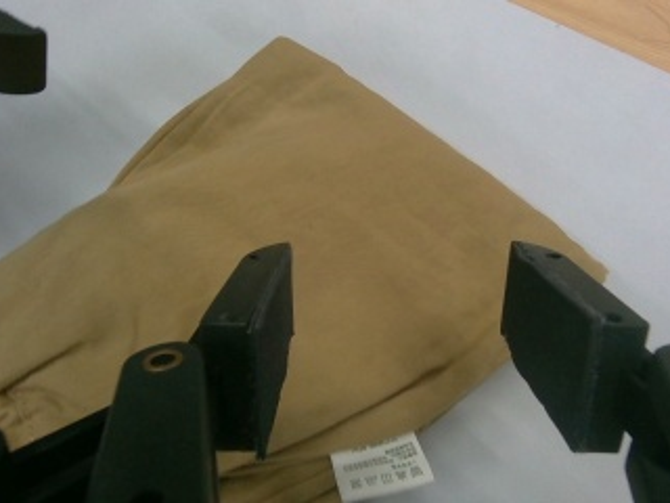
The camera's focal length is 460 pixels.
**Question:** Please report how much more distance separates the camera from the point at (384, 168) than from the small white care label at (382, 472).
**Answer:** 42 millimeters

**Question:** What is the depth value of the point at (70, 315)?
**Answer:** 150 millimeters

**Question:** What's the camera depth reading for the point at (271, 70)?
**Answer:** 204 millimeters

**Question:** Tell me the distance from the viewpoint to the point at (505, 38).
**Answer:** 241 millimeters

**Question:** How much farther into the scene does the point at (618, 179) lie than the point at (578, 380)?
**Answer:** 118 millimeters

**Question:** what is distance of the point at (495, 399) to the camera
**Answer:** 154 millimeters

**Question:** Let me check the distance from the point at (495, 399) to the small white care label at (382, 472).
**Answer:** 49 millimeters

